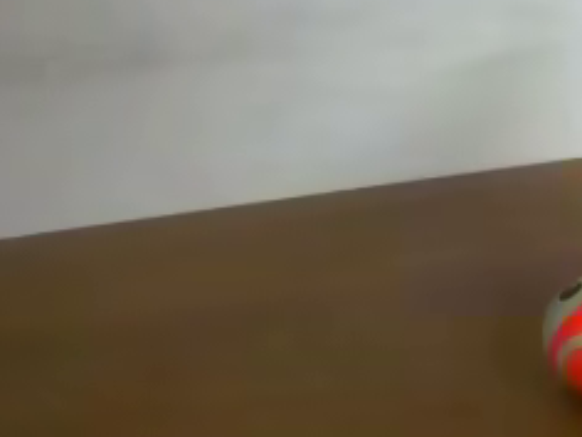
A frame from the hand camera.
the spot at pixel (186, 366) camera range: 45.5cm
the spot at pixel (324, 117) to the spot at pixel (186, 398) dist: 26.0cm
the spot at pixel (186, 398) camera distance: 42.8cm
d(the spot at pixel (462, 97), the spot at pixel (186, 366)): 28.8cm
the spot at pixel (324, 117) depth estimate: 60.8cm
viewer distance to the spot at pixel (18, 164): 64.4cm
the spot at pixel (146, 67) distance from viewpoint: 60.5cm
